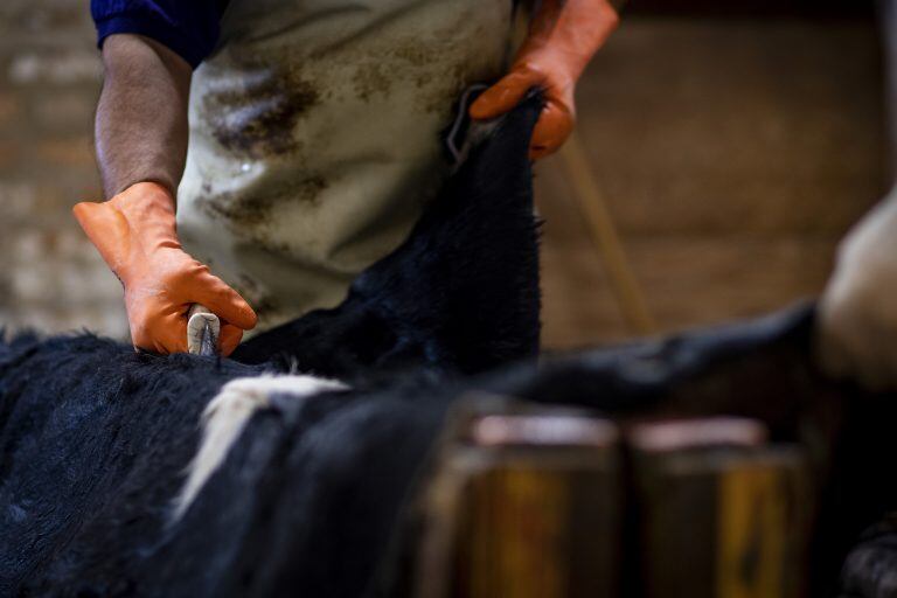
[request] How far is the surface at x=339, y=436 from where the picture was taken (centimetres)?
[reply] 115.6 cm
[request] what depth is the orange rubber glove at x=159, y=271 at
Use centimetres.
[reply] 161.4 cm
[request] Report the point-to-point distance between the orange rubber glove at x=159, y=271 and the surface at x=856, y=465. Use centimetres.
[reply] 73.0 cm
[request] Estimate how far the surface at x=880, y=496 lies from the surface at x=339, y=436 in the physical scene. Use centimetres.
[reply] 40.4 cm
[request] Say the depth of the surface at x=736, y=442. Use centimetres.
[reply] 110.0 cm
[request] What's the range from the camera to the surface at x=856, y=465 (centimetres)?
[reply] 119.3 cm
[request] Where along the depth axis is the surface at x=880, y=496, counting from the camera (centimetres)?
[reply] 122.0 cm
